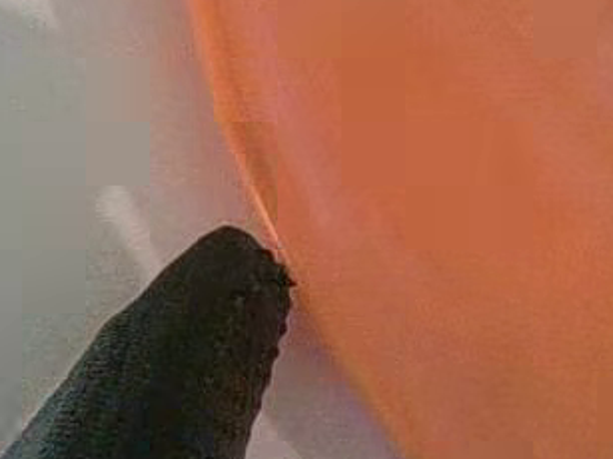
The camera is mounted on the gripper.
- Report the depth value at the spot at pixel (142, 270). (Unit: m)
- 0.125 metres.
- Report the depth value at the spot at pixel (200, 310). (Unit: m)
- 0.083 metres.
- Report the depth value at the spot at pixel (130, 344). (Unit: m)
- 0.076 metres.
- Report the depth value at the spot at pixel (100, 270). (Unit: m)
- 0.123 metres.
